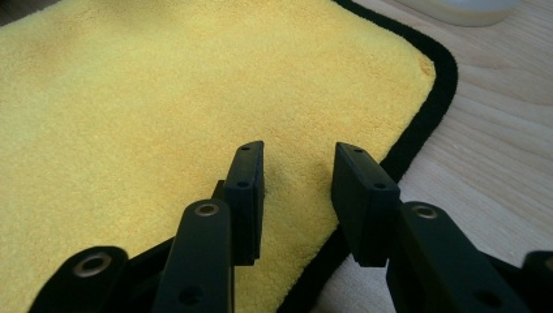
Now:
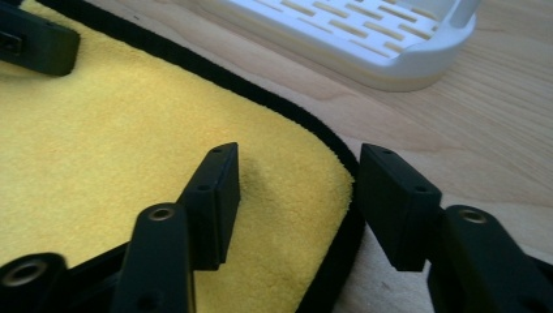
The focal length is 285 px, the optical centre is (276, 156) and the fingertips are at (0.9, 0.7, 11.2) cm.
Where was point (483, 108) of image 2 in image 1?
[540, 43]
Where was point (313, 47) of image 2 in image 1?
out of view
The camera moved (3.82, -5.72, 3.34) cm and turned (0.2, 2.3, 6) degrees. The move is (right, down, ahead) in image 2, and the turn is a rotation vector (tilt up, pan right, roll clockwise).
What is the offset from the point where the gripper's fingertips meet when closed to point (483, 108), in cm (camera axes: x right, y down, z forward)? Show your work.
Match in image 1: (540, 43)
Lens distortion: small
Corrected for the turn = (540, 43) rotated by (-0.2, -2.3, -6) degrees = (507, 23)
Shift in y = 23 - 108 = -85 px
Pixels from centre = 23 - 156 = -133 px
Depth = (focal length · move down - pixels from centre · move ahead) / shift = (285 · (-5.72) - (-133) · 3.34) / (-85) = (-1630.2 - (-444.22)) / (-85) = -1185.98 / (-85) = 14.0 cm
Right of the camera = (x - centre x) · depth / focal length = (483 - 276) · 14.0 / 285 = 10.2 cm
Down from the camera = (y - centre y) · depth / focal length = (108 - 156) · 14.0 / 285 = -2.4 cm
Offset = (right, down, depth) - fingertips = (10.2, -2.4, 14.0) - (0.9, 0.7, 11.2) = (9.3, -3.1, 2.8) cm
Between the fingers? no
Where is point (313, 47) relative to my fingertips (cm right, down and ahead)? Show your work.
Match in image 1: out of view, so can't triangulate
Depth ≈ 14.7 cm
Right of the camera = (x - centre x) · depth / focal length = (313 - 276) · 14.7 / 285 = 1.9 cm
Down from the camera = (y - centre y) · depth / focal length = (47 - 156) · 14.7 / 285 = -5.6 cm
Offset = (right, down, depth) - fingertips = (1.9, -5.6, 14.7) - (0.9, 0.7, 11.2) = (1.0, -6.3, 3.5) cm
Between the fingers? no
